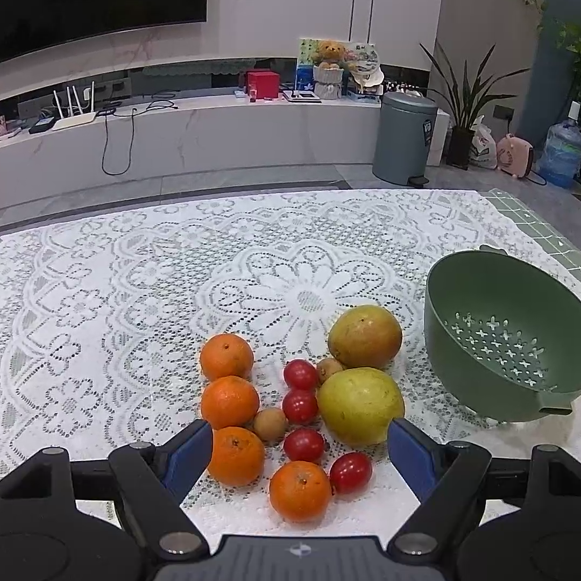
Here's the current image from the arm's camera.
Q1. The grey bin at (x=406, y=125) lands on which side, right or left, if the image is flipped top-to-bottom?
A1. right

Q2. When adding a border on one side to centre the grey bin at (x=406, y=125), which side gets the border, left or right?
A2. right

